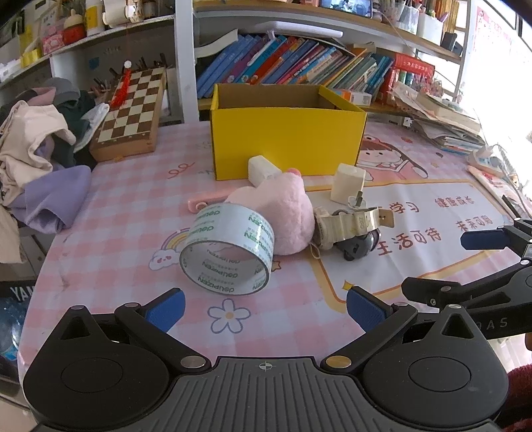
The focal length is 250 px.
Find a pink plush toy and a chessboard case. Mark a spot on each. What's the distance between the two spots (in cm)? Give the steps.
Pink plush toy: pixel (279, 198), depth ≈ 23.6 cm
Chessboard case: pixel (128, 131), depth ≈ 42.9 cm
Difference in the image plane ≈ 34.7 cm
Depth difference = 42.9 - 23.6 = 19.3 cm
Total distance = √(difference in the image plane² + depth difference²) = √(34.7² + 19.3²) = 39.7 cm
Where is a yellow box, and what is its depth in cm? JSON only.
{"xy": [303, 128], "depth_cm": 34.6}
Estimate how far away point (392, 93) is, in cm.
63.0
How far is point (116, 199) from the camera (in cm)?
35.0
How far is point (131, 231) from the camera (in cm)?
30.0
